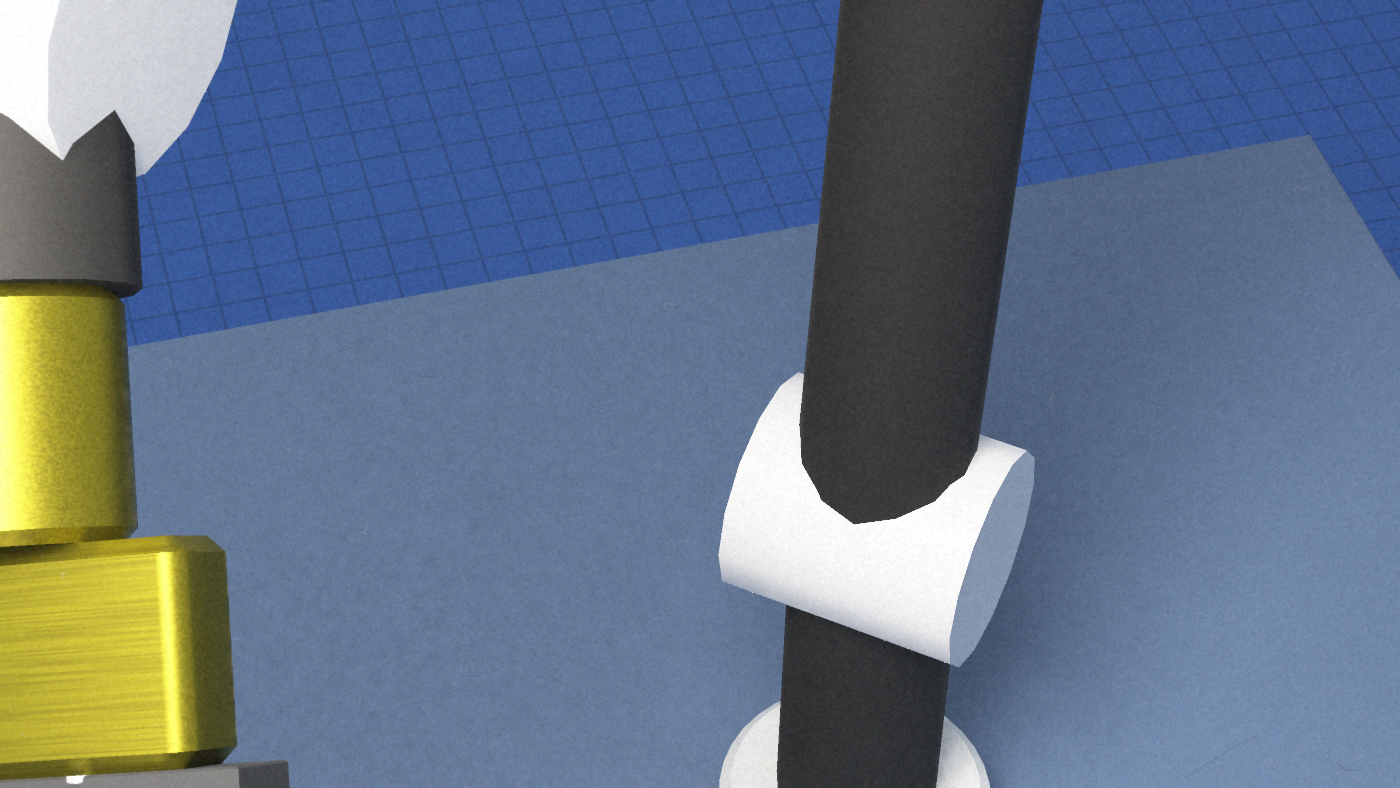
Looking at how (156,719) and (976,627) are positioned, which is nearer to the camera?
(156,719)

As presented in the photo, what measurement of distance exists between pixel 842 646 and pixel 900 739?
54 millimetres

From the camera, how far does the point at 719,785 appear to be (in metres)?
1.166

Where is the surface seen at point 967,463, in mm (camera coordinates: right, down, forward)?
(84, 22, 1024)

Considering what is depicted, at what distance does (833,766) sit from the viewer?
43.77 inches

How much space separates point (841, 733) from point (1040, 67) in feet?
5.506

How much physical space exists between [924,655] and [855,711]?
0.032 metres

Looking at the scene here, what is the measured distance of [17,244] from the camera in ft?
2.084

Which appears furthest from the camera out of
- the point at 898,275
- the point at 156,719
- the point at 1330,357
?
the point at 1330,357

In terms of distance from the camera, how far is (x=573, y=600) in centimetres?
126.6

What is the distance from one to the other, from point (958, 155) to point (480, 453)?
43.5 cm

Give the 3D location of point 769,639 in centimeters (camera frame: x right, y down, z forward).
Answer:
(2.7, 9.5, 125.4)

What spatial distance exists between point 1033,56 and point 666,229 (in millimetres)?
1642

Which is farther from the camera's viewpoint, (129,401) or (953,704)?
(953,704)

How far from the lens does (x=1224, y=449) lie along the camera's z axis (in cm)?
132.9

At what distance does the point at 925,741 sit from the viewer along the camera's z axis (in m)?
1.114

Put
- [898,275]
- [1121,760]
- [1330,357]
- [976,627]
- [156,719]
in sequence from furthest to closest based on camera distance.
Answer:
[1330,357]
[1121,760]
[976,627]
[898,275]
[156,719]

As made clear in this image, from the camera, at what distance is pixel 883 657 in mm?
1067

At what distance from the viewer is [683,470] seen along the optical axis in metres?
1.316

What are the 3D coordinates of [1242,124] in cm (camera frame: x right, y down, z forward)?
(44.6, -22.1, 266.7)

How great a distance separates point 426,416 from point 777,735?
0.787 feet

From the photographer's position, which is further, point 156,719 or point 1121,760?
point 1121,760

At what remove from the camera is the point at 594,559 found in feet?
4.204
